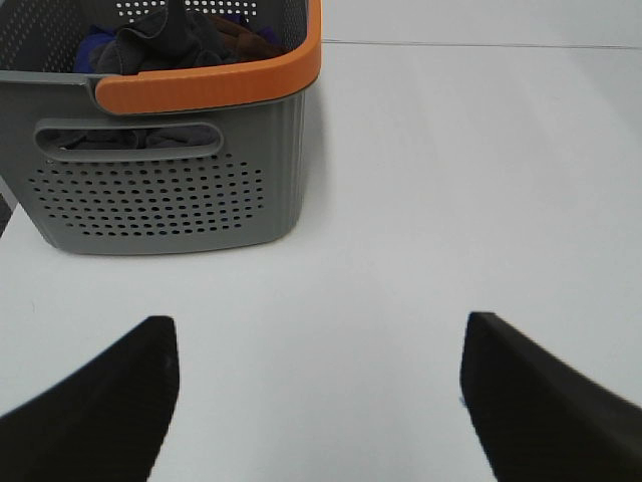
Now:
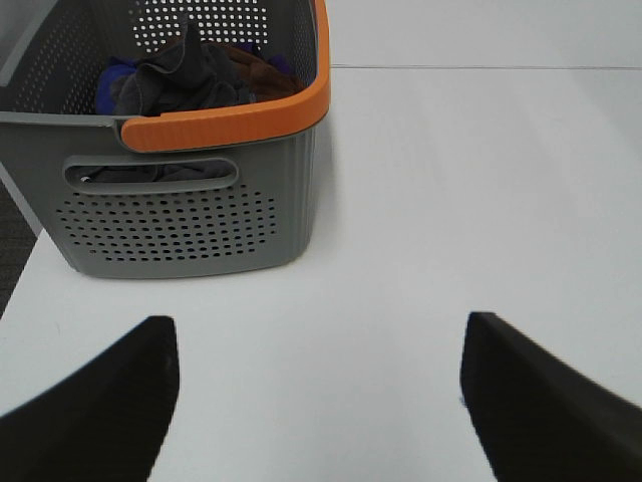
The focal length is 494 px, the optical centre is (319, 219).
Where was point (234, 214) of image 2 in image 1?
[218, 186]
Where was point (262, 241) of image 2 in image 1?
[249, 216]
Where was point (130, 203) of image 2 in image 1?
[108, 172]
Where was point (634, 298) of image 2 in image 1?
[631, 278]
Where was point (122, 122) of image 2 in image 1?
[97, 80]
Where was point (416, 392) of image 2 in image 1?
[408, 371]
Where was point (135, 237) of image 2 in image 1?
[114, 210]
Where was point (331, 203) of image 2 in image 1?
[321, 180]
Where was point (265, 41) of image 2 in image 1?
[253, 13]
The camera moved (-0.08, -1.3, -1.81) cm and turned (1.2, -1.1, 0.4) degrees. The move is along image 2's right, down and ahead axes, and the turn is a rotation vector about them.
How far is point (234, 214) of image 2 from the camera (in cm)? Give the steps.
Same point in image 1: (218, 186)
Lens distortion: small
With the camera's turn undone = (218, 186) rotated by (-1.2, 1.1, -0.4) degrees = (228, 197)
Parallax in y = 197 - 214 = -17 px
Pixels from centre = 197 - 219 = -22 px
Depth = (focal length * move down - pixels from centre * move ahead) / parallax = (494 * (-1.3) - (-22) * (-1.81)) / (-17) = (-642.2 - 39.82) / (-17) = -682.02 / (-17) = 40.1 cm
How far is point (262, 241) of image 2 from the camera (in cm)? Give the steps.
Same point in image 1: (249, 216)
Lens distortion: small
With the camera's turn undone = (249, 216) rotated by (-1.2, 1.1, -0.4) degrees = (259, 227)
Parallax in y = 227 - 241 = -14 px
Pixels from centre = 227 - 219 = 8 px
Depth = (focal length * move down - pixels from centre * move ahead) / parallax = (494 * (-1.3) - 8 * (-1.81)) / (-14) = (-642.2 - (-14.48)) / (-14) = -627.72 / (-14) = 44.8 cm
